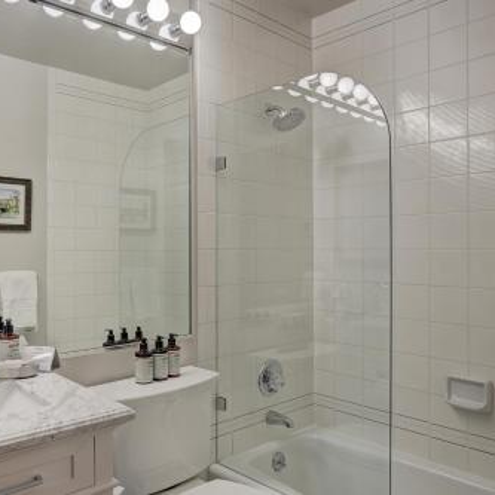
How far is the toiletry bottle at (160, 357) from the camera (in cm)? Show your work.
Opposite edges: (160, 335), (160, 380)
Real span ≈ 16.4 cm
Apparent span = 380 - 335 = 45 px
Focal length ≈ 460 px
Depth = focal length · real span / apparent span = 460 · 16.4 / 45 = 167.6 cm
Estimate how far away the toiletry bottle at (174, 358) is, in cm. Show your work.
Opposite edges: (173, 333), (174, 377)
Real span ≈ 16.6 cm
Apparent span = √((174 - 173)² + (377 - 333)²) = 44 px
Depth = focal length · real span / apparent span = 460 · 16.6 / 44 = 173.5 cm
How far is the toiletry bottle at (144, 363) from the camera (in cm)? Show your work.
Opposite edges: (144, 337), (144, 384)
Real span ≈ 16.7 cm
Apparent span = 384 - 337 = 47 px
Depth = focal length · real span / apparent span = 460 · 16.7 / 47 = 163.4 cm
